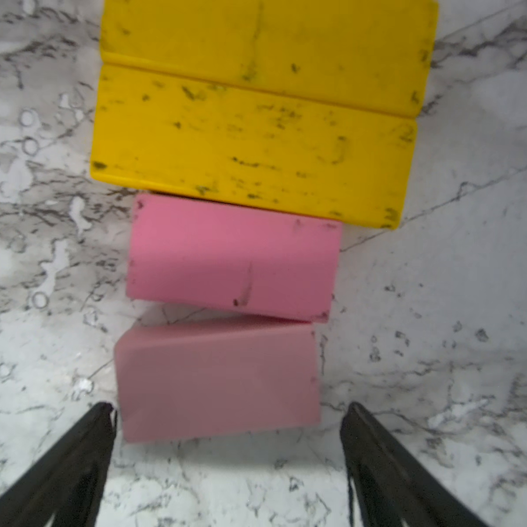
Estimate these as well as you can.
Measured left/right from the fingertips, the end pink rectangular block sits 0.4 cm left.
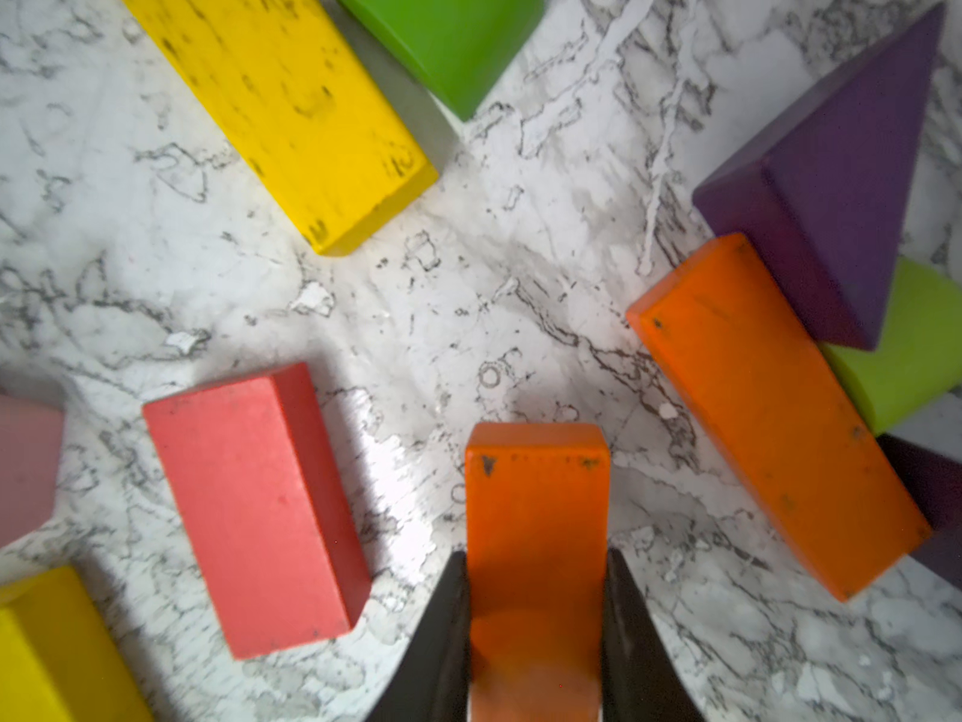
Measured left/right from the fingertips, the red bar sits 6.4 cm left.
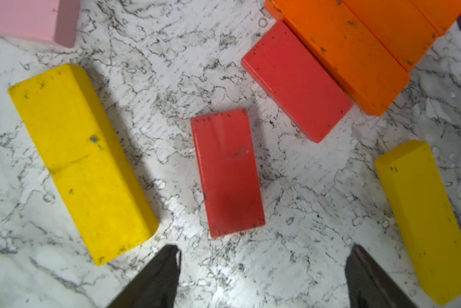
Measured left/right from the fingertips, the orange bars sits 5.6 cm right.
